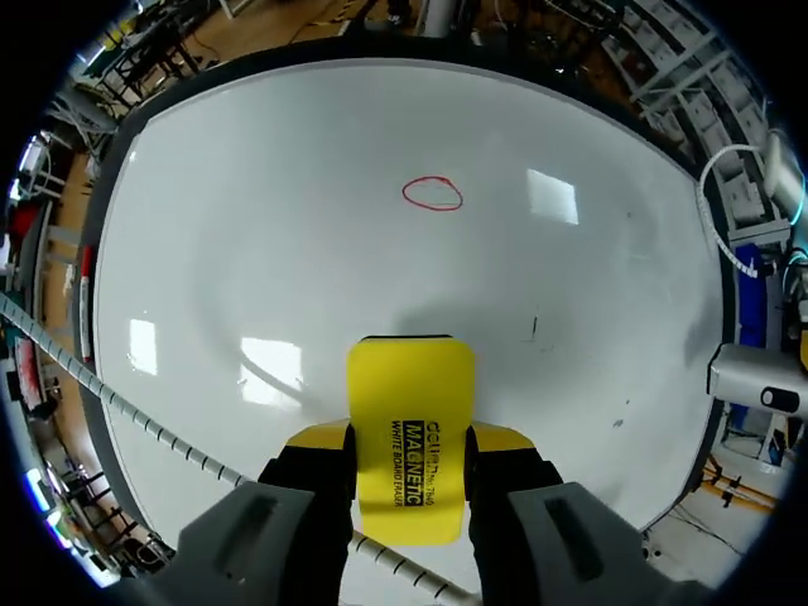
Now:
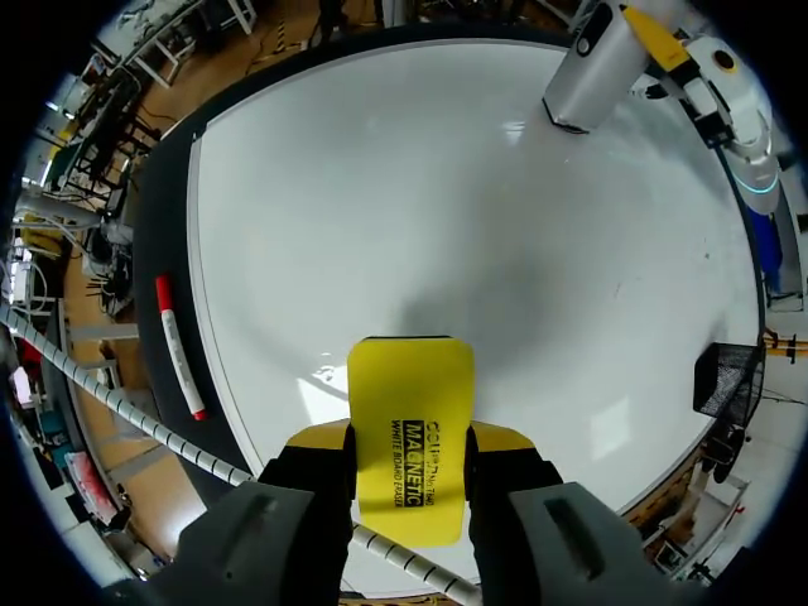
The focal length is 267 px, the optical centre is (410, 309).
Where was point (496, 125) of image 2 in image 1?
[307, 188]
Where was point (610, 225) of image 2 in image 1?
hidden
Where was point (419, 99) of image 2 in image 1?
[258, 143]
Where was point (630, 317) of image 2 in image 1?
hidden
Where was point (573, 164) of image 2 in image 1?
[387, 258]
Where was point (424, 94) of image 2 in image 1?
[266, 137]
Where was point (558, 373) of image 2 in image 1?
hidden
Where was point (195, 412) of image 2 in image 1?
[85, 357]
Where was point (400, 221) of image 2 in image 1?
[181, 283]
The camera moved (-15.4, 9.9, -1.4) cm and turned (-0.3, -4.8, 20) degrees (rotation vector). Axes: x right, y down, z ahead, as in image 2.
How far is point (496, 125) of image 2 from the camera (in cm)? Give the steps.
Match in image 1: (307, 188)
Lens distortion: too large to triangulate
Depth by eye ~ 17.8 cm
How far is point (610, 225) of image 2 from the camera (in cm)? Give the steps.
Match in image 1: hidden, so can't triangulate
Depth by eye ~ 17.4 cm
